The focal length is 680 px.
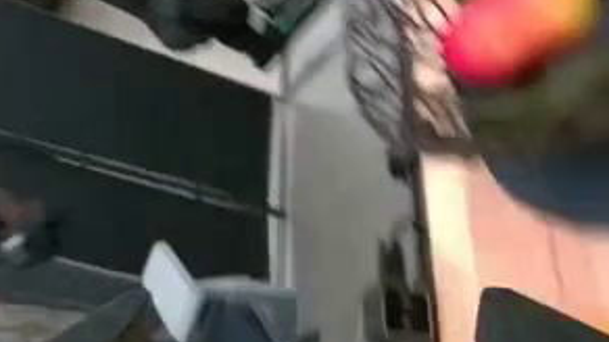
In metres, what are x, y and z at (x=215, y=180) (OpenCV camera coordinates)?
(-0.338, 0.036, 2.524)

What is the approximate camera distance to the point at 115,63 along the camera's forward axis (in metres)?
2.485

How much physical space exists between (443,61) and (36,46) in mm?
2131

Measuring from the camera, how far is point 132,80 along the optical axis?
2496mm

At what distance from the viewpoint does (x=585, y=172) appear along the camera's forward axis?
439mm

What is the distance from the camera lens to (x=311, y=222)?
2.418m

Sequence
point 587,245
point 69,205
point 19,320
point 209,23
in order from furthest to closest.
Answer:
point 69,205
point 19,320
point 209,23
point 587,245

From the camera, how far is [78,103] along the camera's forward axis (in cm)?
232.3

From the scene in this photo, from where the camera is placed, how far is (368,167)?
2205 millimetres

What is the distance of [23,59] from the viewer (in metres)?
2.275

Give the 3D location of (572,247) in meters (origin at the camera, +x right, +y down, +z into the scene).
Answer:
(0.167, 0.048, 0.437)

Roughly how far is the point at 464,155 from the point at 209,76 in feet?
7.827

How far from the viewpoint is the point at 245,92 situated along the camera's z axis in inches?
110.18

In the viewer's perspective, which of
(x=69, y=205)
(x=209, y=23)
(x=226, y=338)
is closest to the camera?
(x=209, y=23)

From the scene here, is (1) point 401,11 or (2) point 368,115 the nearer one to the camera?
(2) point 368,115

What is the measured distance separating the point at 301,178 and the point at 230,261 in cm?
42.8

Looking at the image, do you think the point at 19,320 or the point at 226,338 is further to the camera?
the point at 19,320

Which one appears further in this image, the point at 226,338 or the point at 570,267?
the point at 226,338

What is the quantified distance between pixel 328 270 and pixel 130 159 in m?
0.792

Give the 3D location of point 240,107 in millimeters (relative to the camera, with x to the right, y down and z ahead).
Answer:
(-265, -257, 2749)

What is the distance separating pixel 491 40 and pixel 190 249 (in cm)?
198.7

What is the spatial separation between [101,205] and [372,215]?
89.8 cm

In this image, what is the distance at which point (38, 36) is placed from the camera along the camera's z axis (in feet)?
7.705
